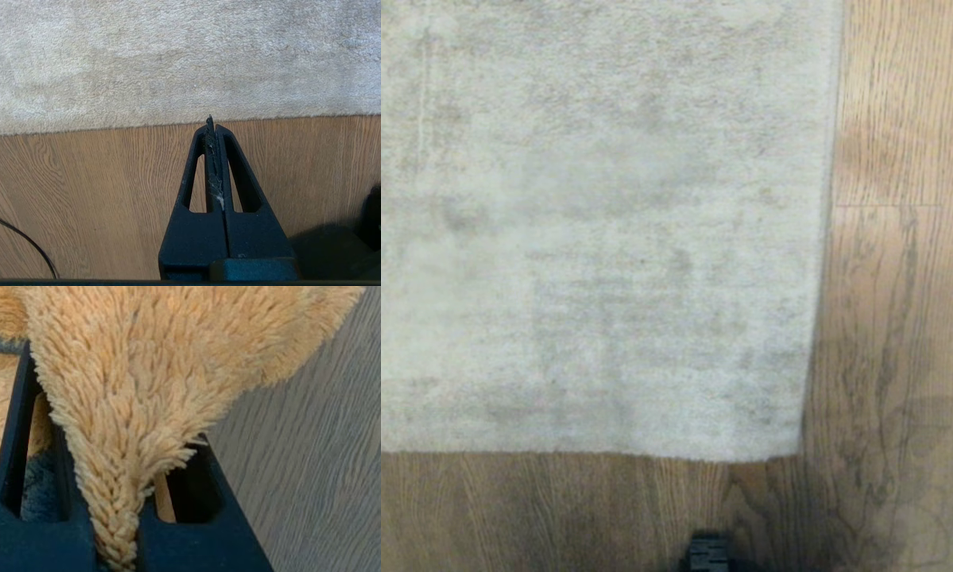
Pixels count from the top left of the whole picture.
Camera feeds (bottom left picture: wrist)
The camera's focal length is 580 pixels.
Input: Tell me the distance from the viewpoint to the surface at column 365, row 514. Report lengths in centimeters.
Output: Roughly 55.5 cm.
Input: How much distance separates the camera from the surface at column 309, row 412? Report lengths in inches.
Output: Roughly 19.4 in.
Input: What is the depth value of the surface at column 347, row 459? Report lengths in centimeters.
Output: Roughly 52.2 cm.
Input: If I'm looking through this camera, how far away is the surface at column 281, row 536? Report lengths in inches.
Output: Roughly 21.9 in.
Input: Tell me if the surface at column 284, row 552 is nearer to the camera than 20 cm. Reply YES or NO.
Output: NO.
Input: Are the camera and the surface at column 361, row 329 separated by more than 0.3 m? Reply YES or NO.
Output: YES.
